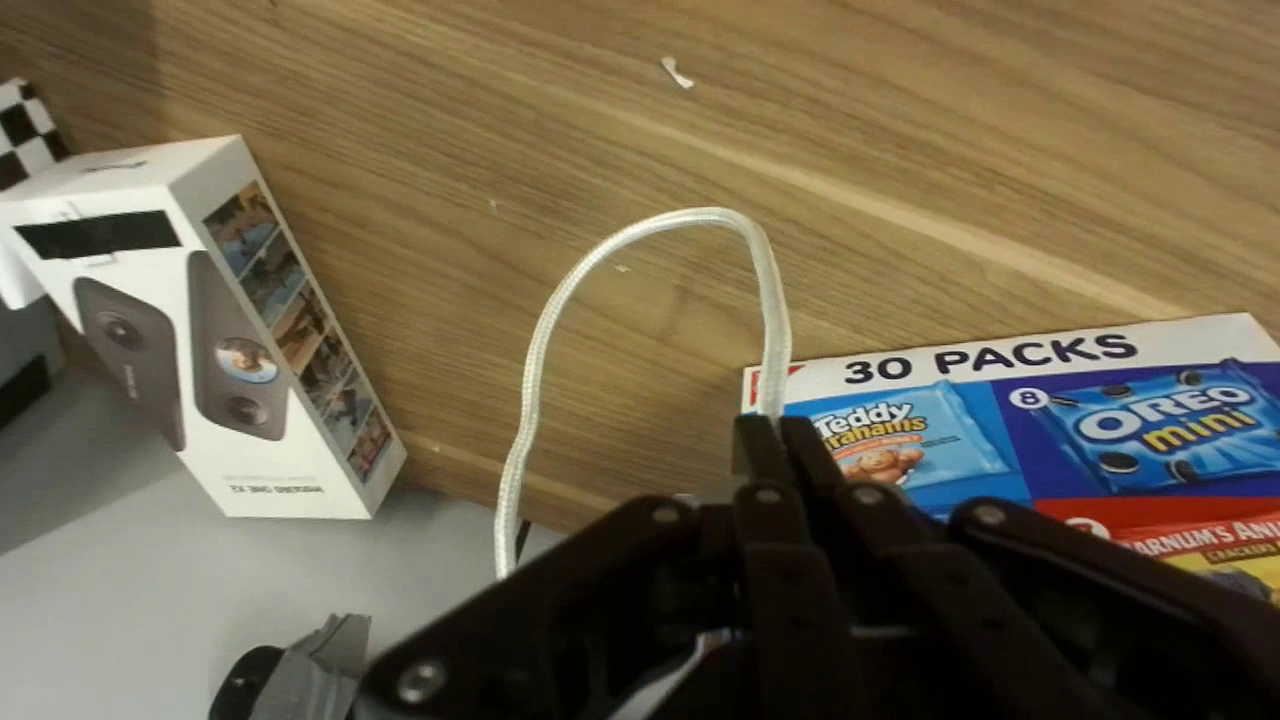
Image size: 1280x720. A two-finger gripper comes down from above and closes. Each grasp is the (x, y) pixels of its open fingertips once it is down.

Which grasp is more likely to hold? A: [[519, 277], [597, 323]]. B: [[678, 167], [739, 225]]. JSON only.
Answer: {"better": "A", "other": "misses"}

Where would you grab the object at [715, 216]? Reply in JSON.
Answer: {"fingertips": [[533, 284], [582, 319]]}

